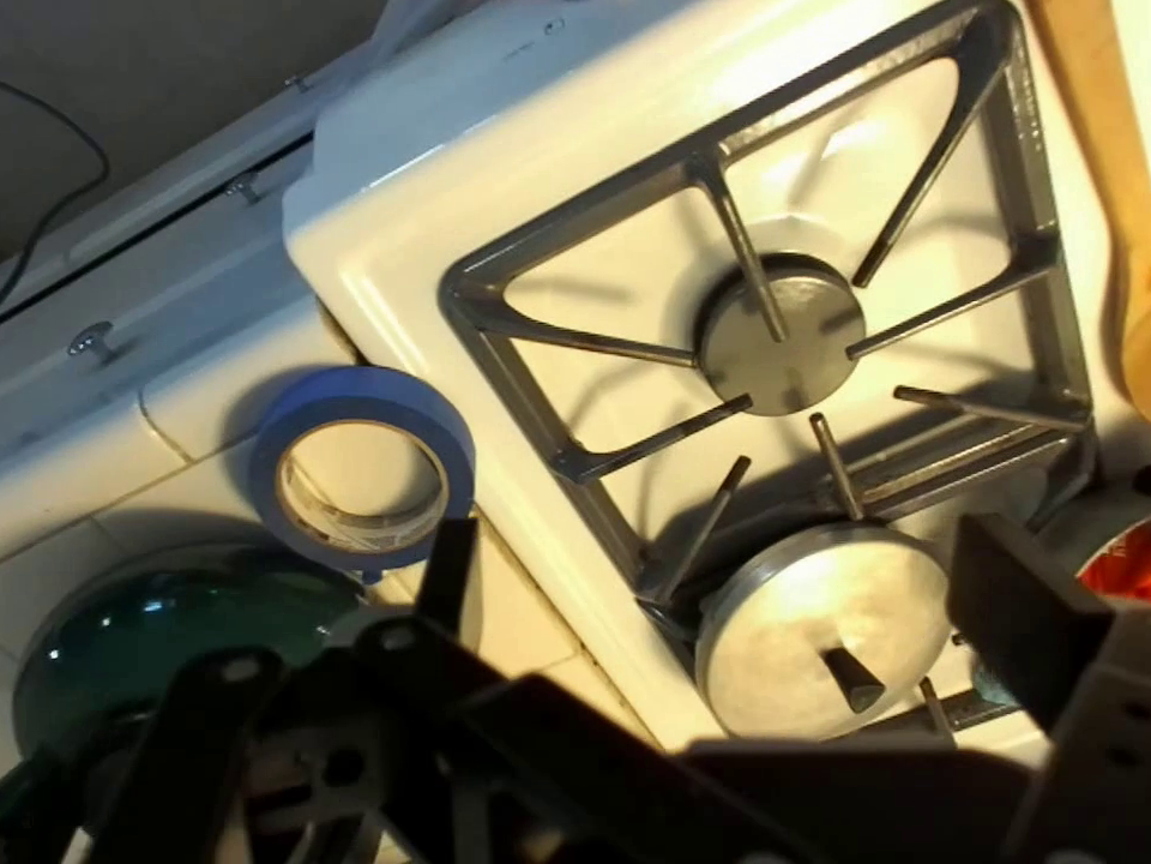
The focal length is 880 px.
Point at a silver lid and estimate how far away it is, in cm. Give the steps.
Location: (814, 636)
Edges: (706, 701), (940, 564)
Size in pixels = sqrt((940 - 706)^2 + (701 - 564)^2) = 271 px
True size: about 14.9 cm
Distance = focal length * true size / size in pixels = 880 * 14.9 / 271 = 48.4 cm
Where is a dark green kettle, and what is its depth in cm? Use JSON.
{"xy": [180, 623], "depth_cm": 40.8}
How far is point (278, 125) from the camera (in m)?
0.898
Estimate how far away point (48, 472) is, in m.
0.438
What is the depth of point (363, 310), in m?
0.401
